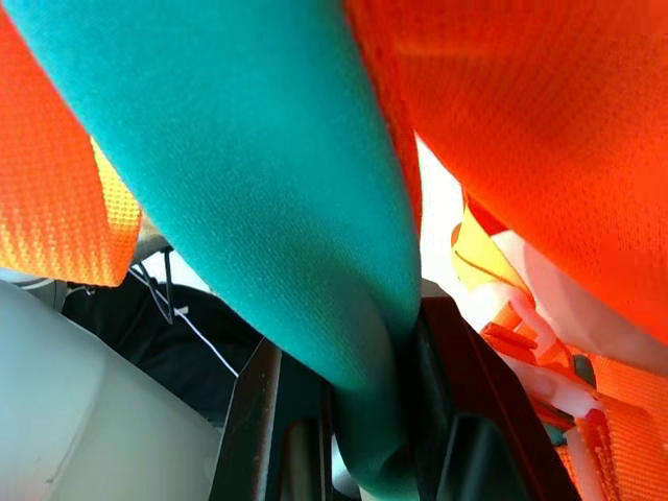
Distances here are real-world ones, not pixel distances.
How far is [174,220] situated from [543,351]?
132 millimetres

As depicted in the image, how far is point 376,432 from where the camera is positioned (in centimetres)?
7.0

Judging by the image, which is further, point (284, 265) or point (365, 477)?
point (365, 477)

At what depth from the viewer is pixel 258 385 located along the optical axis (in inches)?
2.38

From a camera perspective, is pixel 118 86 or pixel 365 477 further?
pixel 365 477

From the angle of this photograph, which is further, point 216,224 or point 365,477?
point 365,477

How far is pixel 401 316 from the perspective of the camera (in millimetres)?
65

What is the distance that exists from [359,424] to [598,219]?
62mm

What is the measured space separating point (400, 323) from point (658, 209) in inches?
2.11

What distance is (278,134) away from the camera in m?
0.051

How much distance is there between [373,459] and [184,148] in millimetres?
61

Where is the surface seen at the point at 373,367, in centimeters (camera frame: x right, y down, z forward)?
(0.7, 1.8, 6.4)

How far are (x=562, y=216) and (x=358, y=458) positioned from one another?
6.3 cm

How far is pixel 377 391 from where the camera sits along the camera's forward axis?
0.066m

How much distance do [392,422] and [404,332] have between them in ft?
0.056

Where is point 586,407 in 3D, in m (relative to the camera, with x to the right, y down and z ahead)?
(0.070, 0.043, 0.111)

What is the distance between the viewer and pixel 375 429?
7.0 centimetres

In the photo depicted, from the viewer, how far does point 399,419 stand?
72 millimetres

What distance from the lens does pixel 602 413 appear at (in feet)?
0.358

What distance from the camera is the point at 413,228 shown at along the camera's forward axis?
60mm

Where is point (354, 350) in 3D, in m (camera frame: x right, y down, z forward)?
(0.004, 0.015, 0.061)
